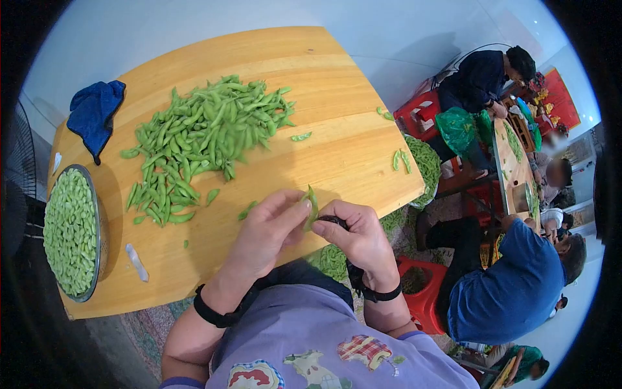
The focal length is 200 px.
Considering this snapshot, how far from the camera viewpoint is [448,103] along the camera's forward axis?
3.310ft

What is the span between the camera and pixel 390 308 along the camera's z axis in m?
0.257

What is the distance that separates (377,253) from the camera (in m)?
0.207

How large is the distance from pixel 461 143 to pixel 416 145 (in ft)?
0.945

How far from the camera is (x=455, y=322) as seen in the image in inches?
19.40

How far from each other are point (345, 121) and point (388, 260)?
28.7 cm

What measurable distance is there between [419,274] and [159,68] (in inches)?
64.10

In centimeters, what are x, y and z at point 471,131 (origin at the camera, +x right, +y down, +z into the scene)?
(98.3, -37.3, 84.8)

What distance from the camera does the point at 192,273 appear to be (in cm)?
25.9

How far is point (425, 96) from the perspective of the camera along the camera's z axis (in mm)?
1149

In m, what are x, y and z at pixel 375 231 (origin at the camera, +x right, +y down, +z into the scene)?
(0.076, 0.041, 0.209)

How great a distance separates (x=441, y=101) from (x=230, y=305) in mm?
1536

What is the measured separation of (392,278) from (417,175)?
0.898 ft

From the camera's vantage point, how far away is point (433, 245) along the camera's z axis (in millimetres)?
1249

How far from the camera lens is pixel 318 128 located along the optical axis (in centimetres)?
36.6

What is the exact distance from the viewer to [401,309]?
0.265 metres

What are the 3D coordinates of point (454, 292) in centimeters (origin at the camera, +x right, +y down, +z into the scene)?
(57.5, 38.2, 54.7)

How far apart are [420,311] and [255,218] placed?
34.55 inches
